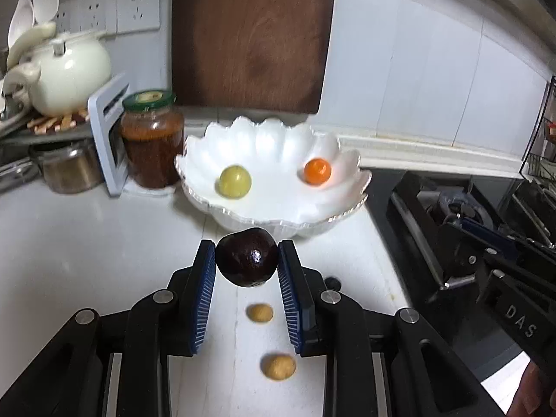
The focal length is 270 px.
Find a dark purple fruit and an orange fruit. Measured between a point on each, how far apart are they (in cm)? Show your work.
Dark purple fruit: pixel (247, 263), depth ≈ 11.0 cm
Orange fruit: pixel (317, 170), depth ≈ 41.0 cm
Difference across the image ≈ 12.2 cm
Depth difference = 41.0 - 11.0 = 30.0 cm
Distance = √(difference across the image² + depth difference²) = √(12.2² + 30.0²) = 32.4 cm
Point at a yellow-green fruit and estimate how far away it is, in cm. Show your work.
Pixel: (235, 181)
Edge pixels: (224, 197), (244, 168)
Span in pixels = √((244 - 224)² + (197 - 168)²) = 35 px
Physical span ≈ 5.1 cm
Distance = focal length · physical span / span in pixels = 270 · 5.1 / 35 = 39.3 cm
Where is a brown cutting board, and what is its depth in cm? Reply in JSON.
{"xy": [253, 12], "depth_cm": 36.5}
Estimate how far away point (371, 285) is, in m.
0.278
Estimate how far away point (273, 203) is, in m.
0.390
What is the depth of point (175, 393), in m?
0.174
